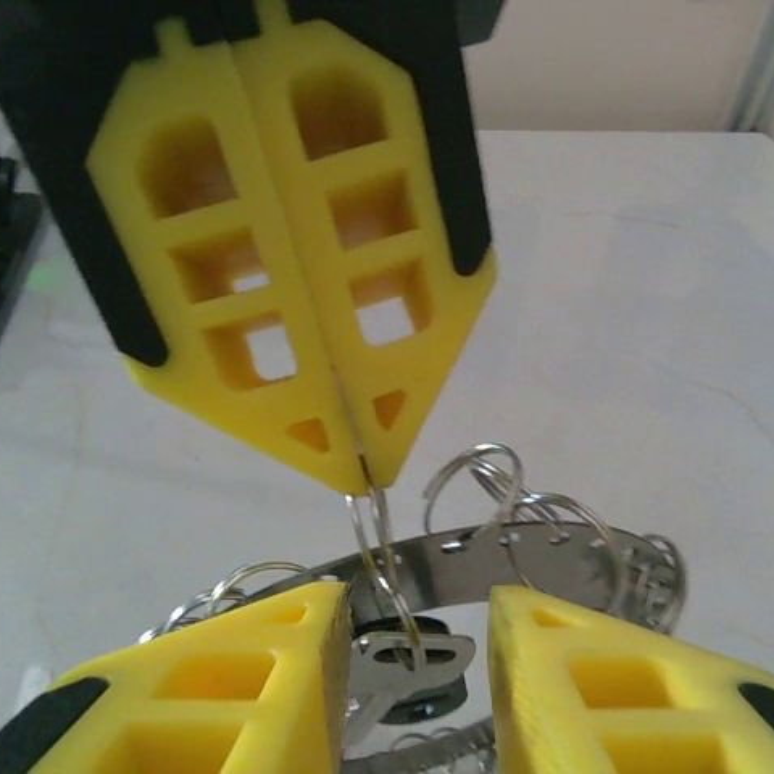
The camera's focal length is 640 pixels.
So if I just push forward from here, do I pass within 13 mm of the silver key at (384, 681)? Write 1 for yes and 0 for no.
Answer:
0
